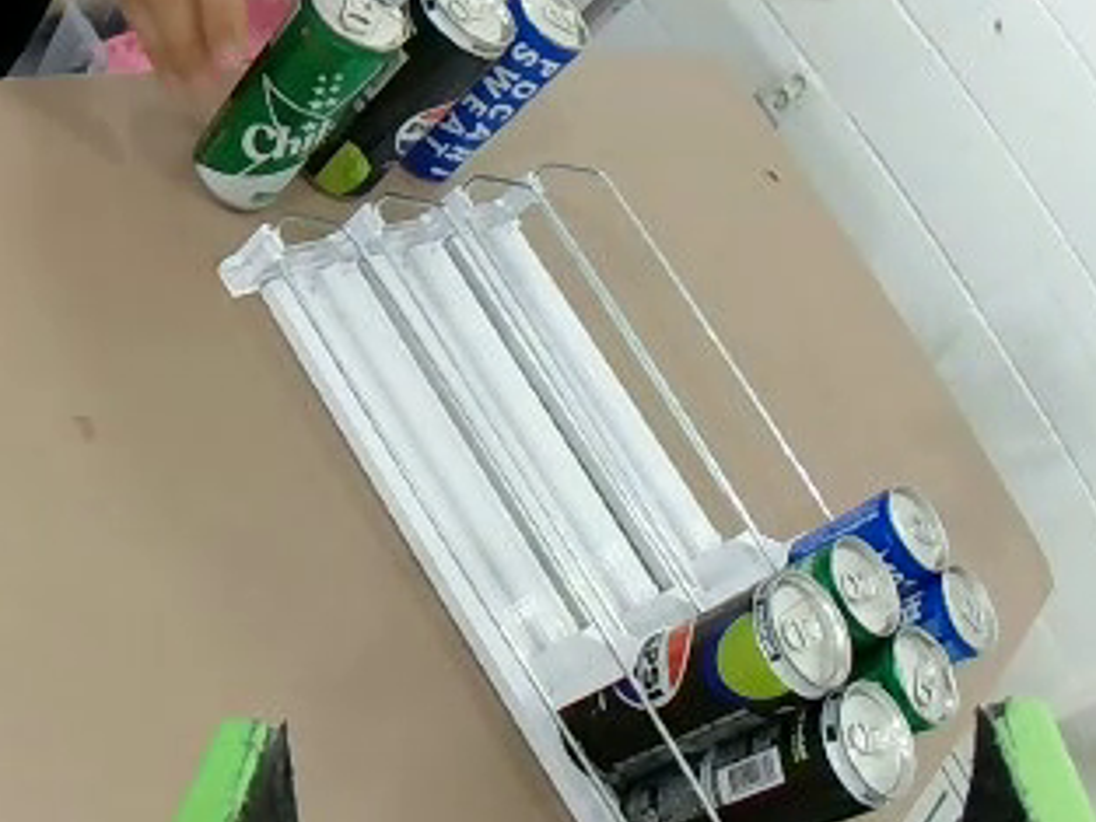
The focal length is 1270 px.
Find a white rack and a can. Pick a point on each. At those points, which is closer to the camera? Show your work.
White rack: pixel (565, 540), depth ≈ 65.8 cm
Can: pixel (341, 36), depth ≈ 56.0 cm
Comparison: 56.0 < 65.8
Answer: can
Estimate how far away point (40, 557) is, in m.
0.480
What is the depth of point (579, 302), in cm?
79.7
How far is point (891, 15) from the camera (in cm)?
197.9
